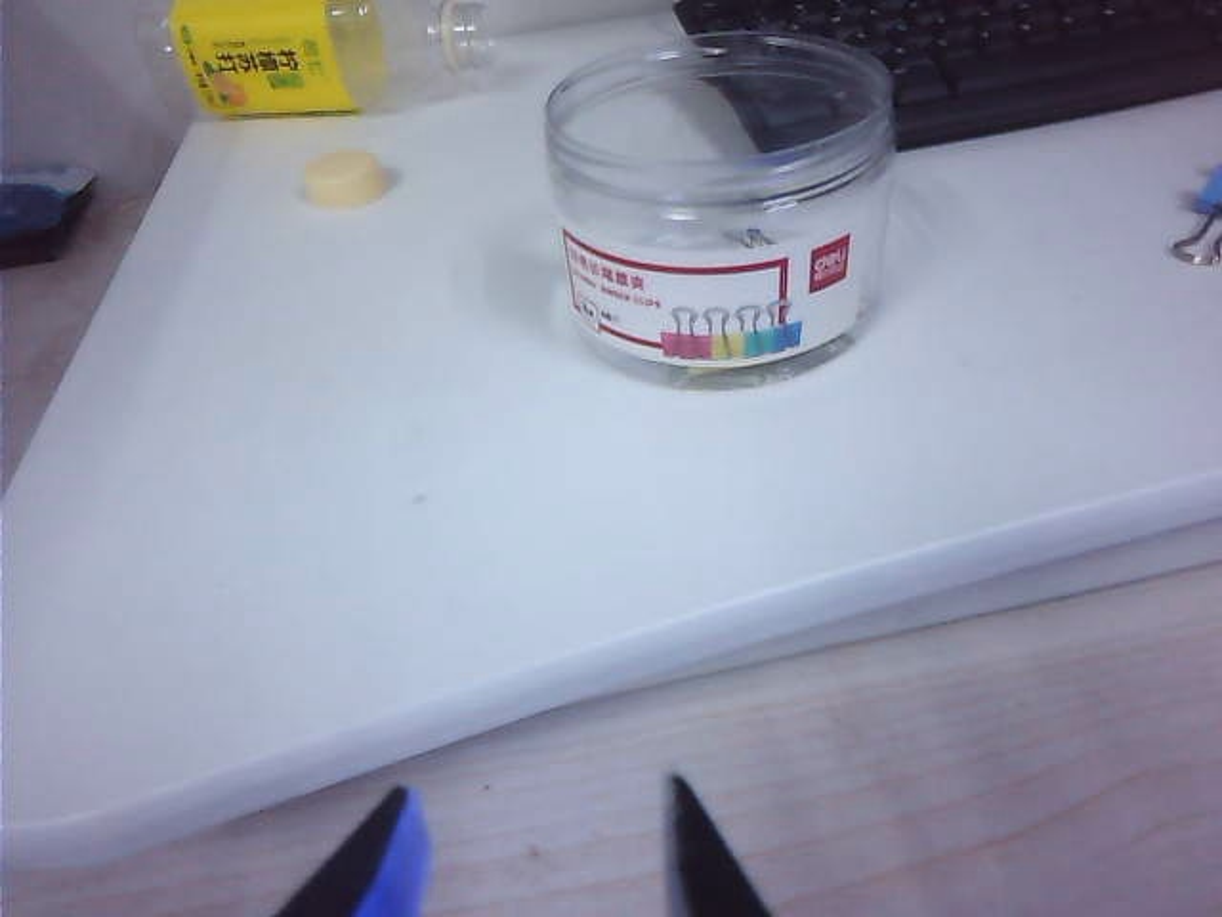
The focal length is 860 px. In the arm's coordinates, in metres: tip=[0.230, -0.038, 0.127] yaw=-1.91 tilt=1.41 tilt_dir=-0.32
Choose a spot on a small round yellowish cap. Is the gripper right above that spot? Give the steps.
Small round yellowish cap: at (346, 176)
Going straight down, the gripper lands: below the picture
Offset right in the picture ≈ -0.117 m
Offset up in the picture ≈ 0.311 m
Picture right, in the arm's axes = (cos(yaw), sin(yaw)) = (cos(-1.91), sin(-1.91)) = (-0.333, -0.943)
Picture up, in the arm's axes = (-sin(yaw), cos(yaw)) = (0.943, -0.333)
Move = offset right · picture right + offset up · picture up = -0.117 · (-0.333, -0.943) + 0.311 · (0.943, -0.333) = (0.332, 0.007) m
Goal = tip + move = (0.230, -0.038) + (0.332, 0.007) = (0.562, -0.031) m
Distance to move = √(0.332² + 0.007²) = 0.332 m
Lined up (within 0.02 m)? 0.332 ≥ 0.02, so no
